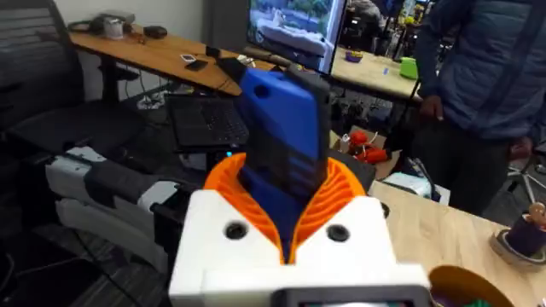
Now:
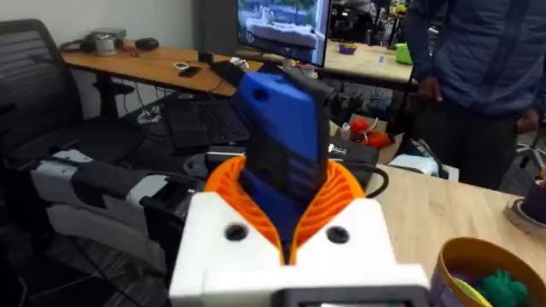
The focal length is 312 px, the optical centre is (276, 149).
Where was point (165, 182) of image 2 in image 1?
[175, 190]
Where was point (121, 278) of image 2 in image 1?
[108, 263]
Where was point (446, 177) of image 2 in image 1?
[437, 200]
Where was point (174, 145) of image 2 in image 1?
[177, 142]
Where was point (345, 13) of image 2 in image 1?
[355, 21]
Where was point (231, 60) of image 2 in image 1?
[238, 57]
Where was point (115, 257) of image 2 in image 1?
[104, 242]
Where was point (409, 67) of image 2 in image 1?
[413, 82]
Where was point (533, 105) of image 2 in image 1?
[528, 133]
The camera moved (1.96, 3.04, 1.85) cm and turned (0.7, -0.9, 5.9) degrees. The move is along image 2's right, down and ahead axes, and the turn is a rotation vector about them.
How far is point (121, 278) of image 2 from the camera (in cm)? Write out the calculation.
In image 1: (108, 263)
Lens distortion: small
Corrected for the turn = (108, 263) rotated by (-0.7, 0.9, -5.9) degrees = (126, 283)
Shift in x = 126 - 121 = 5 px, too small to triangulate
Depth by eye ~ 149.5 cm
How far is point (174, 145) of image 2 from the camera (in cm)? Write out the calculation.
In image 1: (177, 142)
Lens distortion: small
Corrected for the turn = (177, 142) rotated by (-0.7, 0.9, -5.9) degrees = (182, 156)
Shift in y = 156 - 145 = 11 px
Pixels from centre = 156 - 149 = 7 px
Depth = (focal length * move down - pixels from centre * move ahead) / shift = (312 * 3.04 - 7 * 1.85) / 11 = (948.48 - 12.95) / 11 = 935.53 / 11 = 85.0 cm
